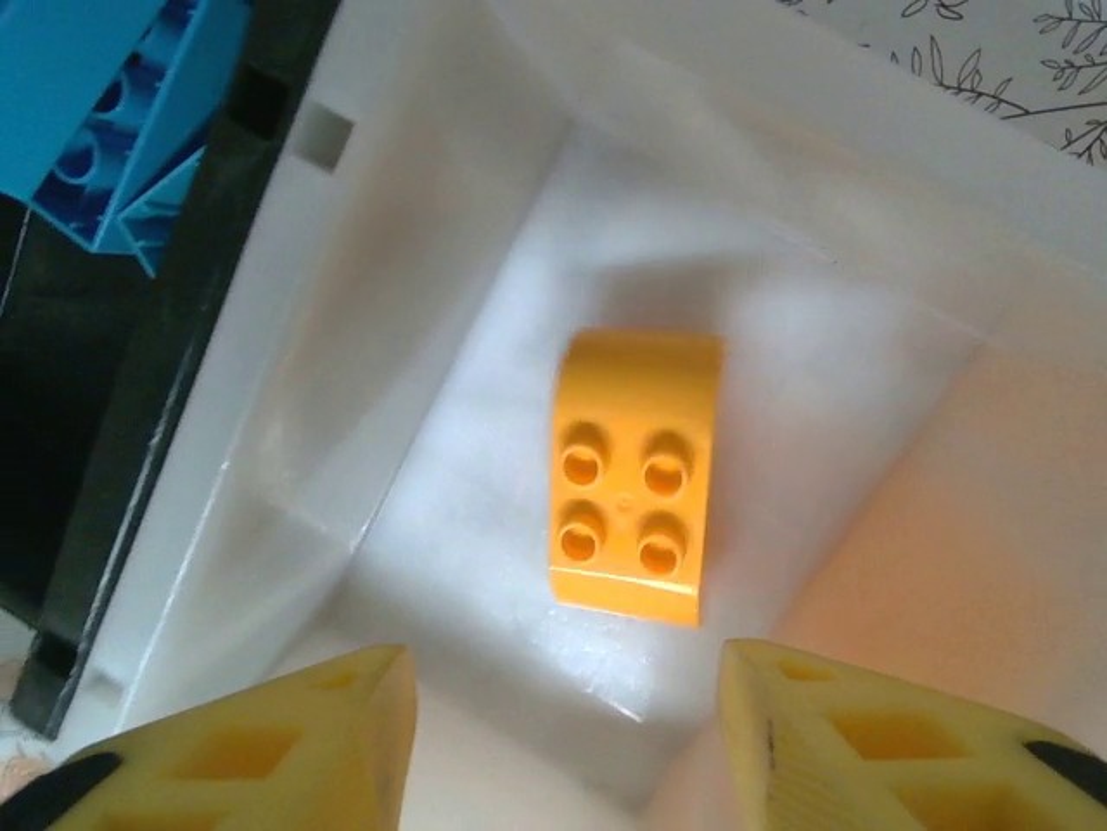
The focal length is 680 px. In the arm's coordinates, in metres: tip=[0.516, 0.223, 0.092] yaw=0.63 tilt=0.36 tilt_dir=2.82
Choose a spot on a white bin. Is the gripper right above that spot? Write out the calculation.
White bin: pixel (704, 165)
Spot straight below the gripper: (610, 560)
Offset right in the image ≈ 0.018 m
Offset up in the image ≈ 0.077 m
Image right, in the arm's axes = (cos(yaw), sin(yaw)) = (cos(0.63), sin(0.63)) = (0.808, 0.589)
Image up, in the arm's axes = (-sin(yaw), cos(yaw)) = (-0.589, 0.808)
Move = offset right × image right + offset up × image up = 0.018 × (0.808, 0.589) + 0.077 × (-0.589, 0.808) = (-0.031, 0.073) m
Target = tip + move = (0.516, 0.223) + (-0.031, 0.073) = (0.485, 0.296) m
Length of the move = √((-0.031)² + 0.073²) = 0.079 m
Lined up (within 0.02 m)? 0.079 ≥ 0.02, so no
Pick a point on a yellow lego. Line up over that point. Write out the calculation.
Yellow lego: pixel (635, 390)
Spot straight below the gripper: (610, 560)
Offset right in the image ≈ 0.006 m
Offset up in the image ≈ 0.035 m
Image right, in the arm's axes = (cos(yaw), sin(yaw)) = (cos(0.63), sin(0.63)) = (0.808, 0.589)
Image up, in the arm's axes = (-sin(yaw), cos(yaw)) = (-0.589, 0.808)
Move = offset right × image right + offset up × image up = 0.006 × (0.808, 0.589) + 0.035 × (-0.589, 0.808) = (-0.016, 0.032) m
Target = tip + move = (0.516, 0.223) + (-0.016, 0.032) = (0.500, 0.255) m
Length of the move = √((-0.016)² + 0.032²) = 0.036 m
Lined up before moving (within 0.02 m)? 0.036 ≥ 0.02, so no
